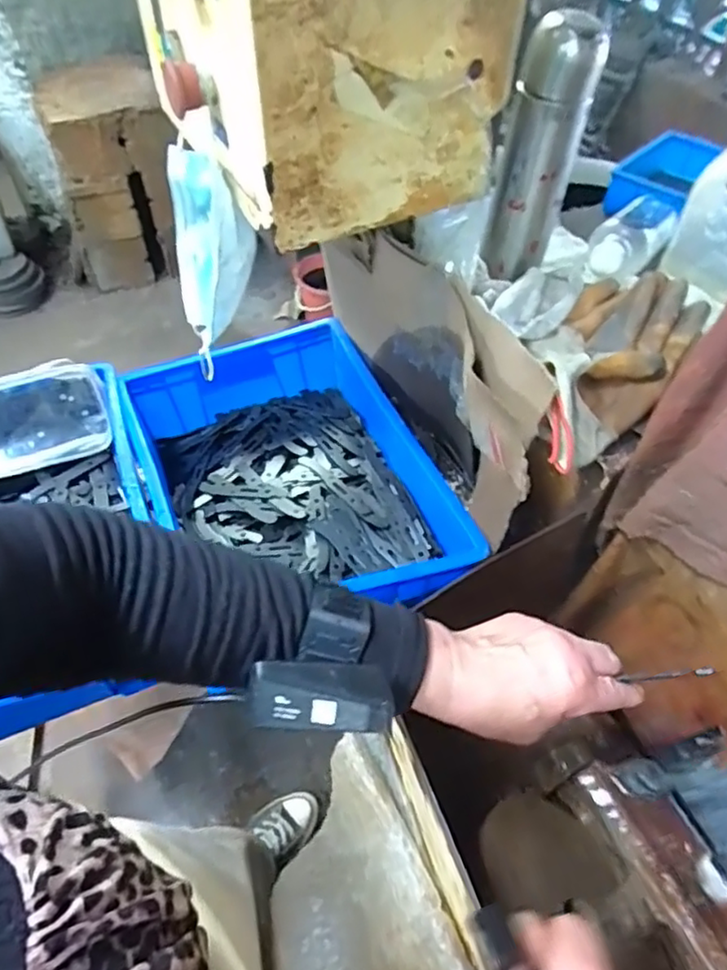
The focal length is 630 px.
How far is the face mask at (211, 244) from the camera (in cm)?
58.5
